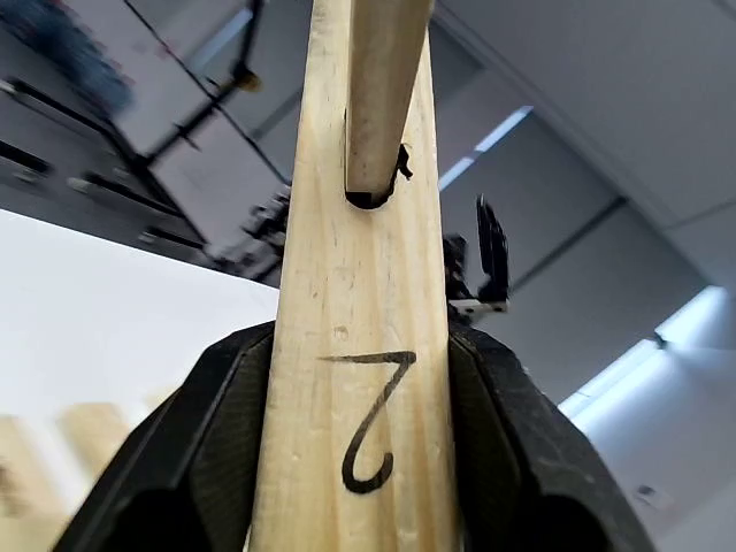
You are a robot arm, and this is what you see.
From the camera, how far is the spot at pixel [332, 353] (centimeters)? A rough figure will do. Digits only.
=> 8
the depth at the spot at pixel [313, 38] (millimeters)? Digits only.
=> 114
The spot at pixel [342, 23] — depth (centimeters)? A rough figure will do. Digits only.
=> 12
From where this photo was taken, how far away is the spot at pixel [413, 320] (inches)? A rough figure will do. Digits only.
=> 3
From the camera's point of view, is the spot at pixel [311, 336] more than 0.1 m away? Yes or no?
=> No.
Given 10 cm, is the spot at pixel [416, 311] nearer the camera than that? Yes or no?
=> Yes.
